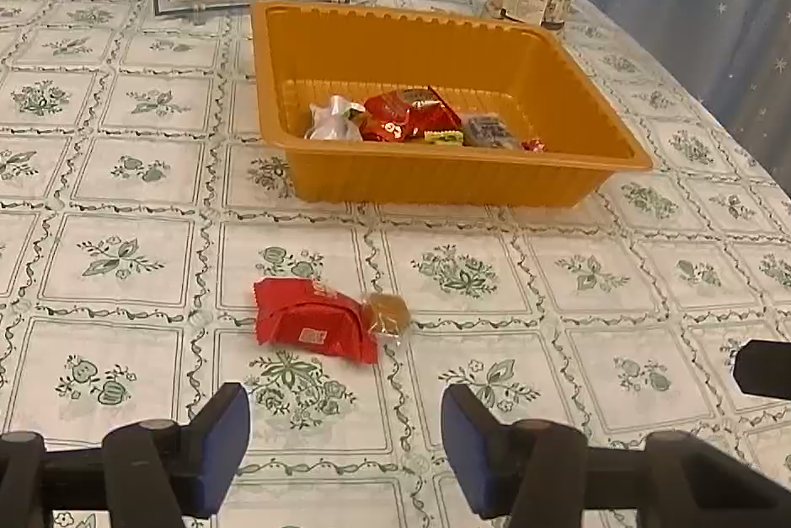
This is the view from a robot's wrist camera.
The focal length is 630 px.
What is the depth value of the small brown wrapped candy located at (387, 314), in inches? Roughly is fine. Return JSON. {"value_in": 13}
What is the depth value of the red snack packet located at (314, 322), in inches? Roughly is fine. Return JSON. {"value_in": 12}
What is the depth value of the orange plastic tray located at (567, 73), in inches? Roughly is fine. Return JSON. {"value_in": 19}
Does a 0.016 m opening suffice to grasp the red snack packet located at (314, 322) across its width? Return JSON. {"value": false}
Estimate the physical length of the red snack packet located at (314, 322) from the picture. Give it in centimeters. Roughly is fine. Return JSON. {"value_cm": 6}
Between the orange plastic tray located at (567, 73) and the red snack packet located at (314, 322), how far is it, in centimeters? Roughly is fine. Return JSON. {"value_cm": 32}
